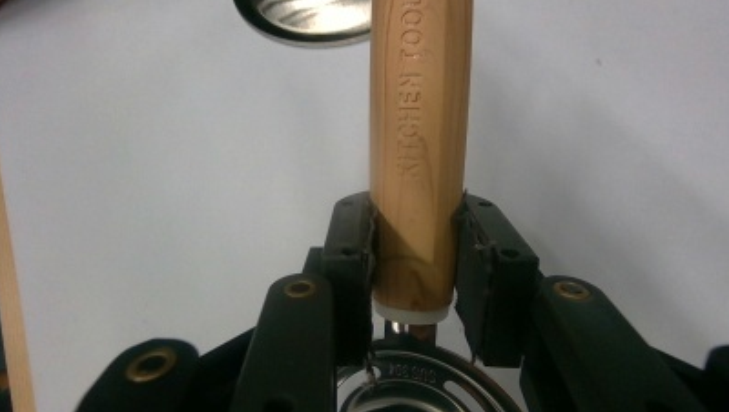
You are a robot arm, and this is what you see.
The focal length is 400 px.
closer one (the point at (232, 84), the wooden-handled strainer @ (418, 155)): wooden-handled strainer @ (418, 155)
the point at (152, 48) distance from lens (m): 0.253
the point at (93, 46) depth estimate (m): 0.266
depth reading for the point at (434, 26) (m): 0.087
